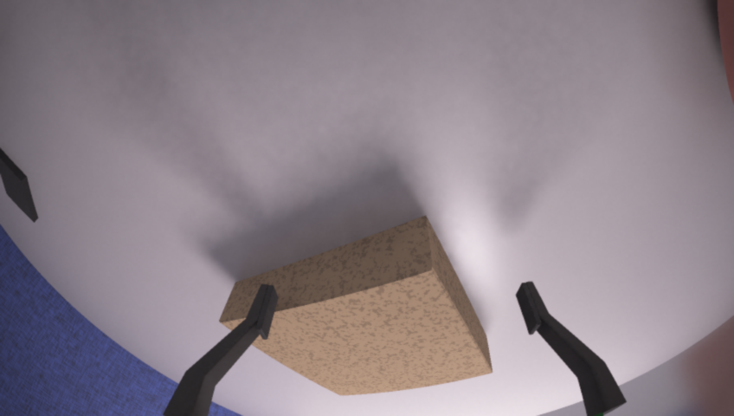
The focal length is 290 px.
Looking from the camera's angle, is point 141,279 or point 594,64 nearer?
point 594,64

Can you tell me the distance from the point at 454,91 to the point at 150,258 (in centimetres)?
20.9

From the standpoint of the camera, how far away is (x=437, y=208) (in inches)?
4.77

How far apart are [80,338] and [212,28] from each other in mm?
542

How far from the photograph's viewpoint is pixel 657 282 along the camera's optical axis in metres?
0.149

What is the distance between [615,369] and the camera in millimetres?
275

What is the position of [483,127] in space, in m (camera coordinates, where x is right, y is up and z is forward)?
(0.042, 0.029, 0.098)

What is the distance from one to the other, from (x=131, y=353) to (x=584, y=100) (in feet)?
2.138

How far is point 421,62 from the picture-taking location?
0.086m

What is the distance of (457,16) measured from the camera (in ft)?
0.247

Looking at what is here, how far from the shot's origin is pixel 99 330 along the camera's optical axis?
32.4 centimetres

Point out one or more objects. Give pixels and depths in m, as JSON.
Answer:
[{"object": "box", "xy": [370, 315], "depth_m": 0.121}]

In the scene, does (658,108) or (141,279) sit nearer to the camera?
(658,108)

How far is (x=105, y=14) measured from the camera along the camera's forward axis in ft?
0.229

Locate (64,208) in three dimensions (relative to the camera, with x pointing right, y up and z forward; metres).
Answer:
(-0.241, 0.000, 0.145)

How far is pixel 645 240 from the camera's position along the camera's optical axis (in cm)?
12.4

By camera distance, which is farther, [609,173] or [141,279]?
[141,279]

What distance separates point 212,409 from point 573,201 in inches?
27.37
